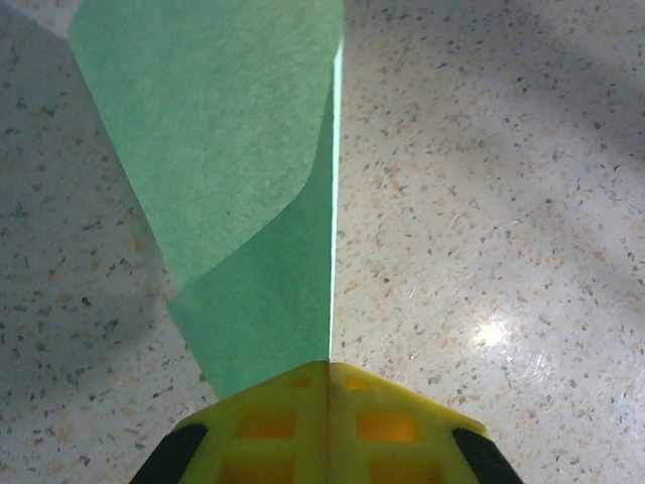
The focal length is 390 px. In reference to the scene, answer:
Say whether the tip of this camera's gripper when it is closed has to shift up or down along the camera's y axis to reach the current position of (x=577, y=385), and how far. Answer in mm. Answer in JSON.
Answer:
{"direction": "down", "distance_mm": 29}

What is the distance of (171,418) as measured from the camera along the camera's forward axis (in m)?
0.137

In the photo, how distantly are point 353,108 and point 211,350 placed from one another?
0.358 ft

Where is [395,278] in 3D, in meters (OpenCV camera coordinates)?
(0.029, 0.015, 0.157)

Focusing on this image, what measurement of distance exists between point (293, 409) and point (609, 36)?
0.228 m

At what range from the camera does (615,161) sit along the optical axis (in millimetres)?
183

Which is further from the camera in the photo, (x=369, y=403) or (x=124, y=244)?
(x=124, y=244)

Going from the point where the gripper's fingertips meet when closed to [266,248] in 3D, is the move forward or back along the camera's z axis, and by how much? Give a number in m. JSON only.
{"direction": "forward", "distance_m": 0.052}

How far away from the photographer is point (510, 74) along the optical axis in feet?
0.579

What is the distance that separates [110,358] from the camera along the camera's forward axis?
0.135 meters

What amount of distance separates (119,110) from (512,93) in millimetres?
165

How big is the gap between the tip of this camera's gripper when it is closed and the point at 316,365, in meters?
0.009

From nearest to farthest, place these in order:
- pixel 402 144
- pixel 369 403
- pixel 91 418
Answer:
pixel 369 403 < pixel 91 418 < pixel 402 144

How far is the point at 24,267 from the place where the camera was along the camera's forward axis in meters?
0.132

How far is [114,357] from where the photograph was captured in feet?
0.444

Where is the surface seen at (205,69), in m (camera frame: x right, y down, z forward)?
(-0.044, -0.065, 0.146)

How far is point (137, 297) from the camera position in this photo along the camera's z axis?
0.454 feet

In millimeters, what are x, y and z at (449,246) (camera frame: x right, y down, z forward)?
(53, 2, 163)

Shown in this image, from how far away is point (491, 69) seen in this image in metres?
0.175

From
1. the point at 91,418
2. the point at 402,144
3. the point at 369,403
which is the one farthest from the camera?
the point at 402,144

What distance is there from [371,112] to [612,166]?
120 mm

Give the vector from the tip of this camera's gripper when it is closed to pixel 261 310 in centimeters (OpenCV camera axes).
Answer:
(-2.3, -0.9, 5.0)

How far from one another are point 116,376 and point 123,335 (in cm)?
1.4

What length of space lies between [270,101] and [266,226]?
4.8cm

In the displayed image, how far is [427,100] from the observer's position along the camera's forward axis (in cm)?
16.7

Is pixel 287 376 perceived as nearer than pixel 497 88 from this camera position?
Yes
